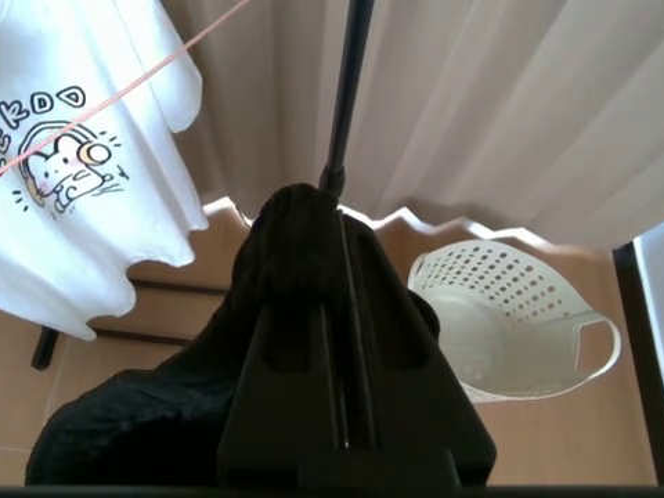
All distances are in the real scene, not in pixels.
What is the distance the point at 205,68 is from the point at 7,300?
1.829 feet

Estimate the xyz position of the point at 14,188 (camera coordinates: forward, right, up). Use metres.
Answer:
(0.580, -0.433, 0.082)

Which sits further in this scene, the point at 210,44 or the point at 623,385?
the point at 623,385

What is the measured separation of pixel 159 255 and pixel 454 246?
694mm

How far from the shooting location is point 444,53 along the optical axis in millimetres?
835

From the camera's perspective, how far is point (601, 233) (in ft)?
4.685

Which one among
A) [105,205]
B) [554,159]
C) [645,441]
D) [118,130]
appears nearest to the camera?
[118,130]

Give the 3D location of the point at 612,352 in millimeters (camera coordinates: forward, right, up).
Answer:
(1051, 619, -229)

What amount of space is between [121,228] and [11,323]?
2.277 ft

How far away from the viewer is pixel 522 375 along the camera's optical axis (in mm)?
1177

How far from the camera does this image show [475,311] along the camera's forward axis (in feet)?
4.477

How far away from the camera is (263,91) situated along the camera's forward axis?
100.1 centimetres

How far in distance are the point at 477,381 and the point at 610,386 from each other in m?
0.410

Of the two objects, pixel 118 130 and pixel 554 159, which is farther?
pixel 554 159

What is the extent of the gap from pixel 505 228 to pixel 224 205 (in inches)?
35.14

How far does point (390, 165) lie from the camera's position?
3.797ft

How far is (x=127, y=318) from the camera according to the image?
4.199 ft

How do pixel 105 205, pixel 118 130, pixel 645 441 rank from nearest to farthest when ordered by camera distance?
pixel 118 130
pixel 105 205
pixel 645 441

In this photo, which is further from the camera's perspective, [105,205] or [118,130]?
[105,205]

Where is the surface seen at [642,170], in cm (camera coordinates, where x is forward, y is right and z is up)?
(112.6, 73.3, 18.5)

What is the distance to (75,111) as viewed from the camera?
58.8 centimetres

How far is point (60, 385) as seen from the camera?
117.9 cm

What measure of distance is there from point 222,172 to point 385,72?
1.766ft
